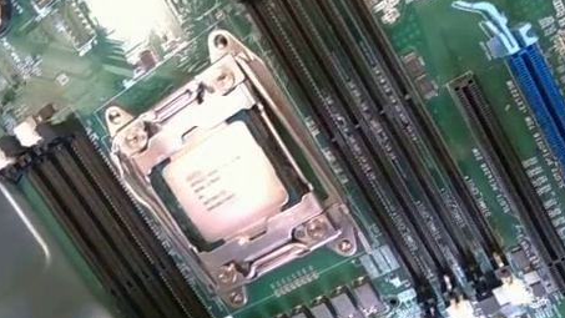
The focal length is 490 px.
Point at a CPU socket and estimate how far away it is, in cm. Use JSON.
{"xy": [223, 163], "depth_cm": 19.6}
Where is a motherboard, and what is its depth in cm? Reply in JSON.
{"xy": [378, 115], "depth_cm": 18.0}
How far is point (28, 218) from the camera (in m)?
0.226
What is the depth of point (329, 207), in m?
0.198
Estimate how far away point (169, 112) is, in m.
0.196
